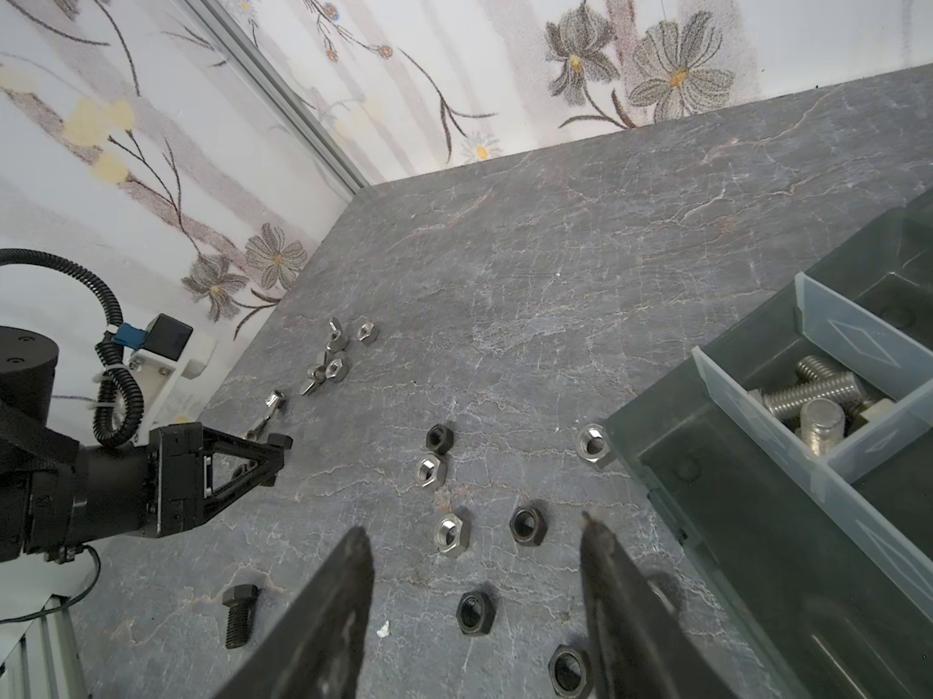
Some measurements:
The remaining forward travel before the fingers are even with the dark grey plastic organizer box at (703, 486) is 4.4in.
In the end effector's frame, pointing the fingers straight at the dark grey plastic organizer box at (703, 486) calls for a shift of 5.3in right and 4.2in down.
